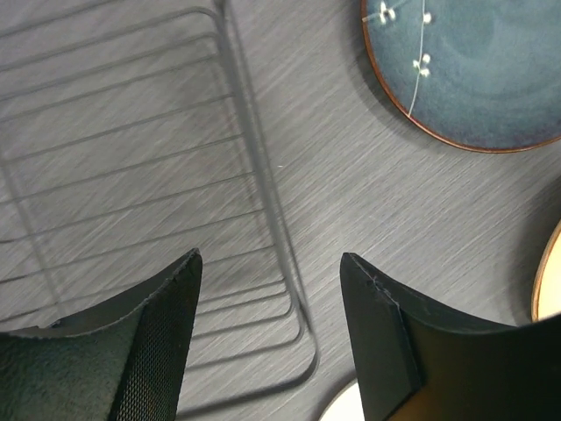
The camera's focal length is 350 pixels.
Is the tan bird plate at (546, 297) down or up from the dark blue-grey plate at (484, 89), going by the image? down
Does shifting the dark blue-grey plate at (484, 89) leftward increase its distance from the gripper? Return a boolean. false
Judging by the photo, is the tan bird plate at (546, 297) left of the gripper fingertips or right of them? right
